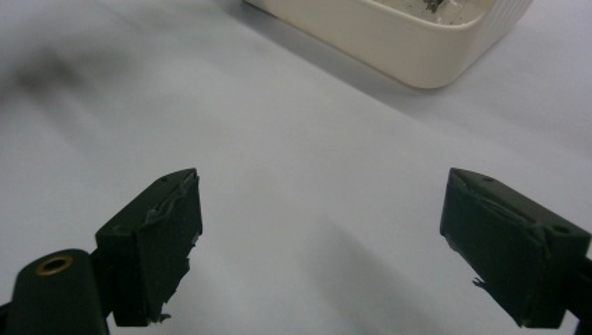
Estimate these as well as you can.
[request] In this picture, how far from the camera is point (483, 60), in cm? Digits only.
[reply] 21.1
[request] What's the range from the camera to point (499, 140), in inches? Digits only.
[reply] 6.8
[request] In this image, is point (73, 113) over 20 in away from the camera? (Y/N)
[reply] N
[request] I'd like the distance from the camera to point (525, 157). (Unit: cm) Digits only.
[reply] 16.4
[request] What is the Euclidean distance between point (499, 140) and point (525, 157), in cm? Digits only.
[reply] 1.6
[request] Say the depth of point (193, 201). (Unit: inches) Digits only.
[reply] 3.5
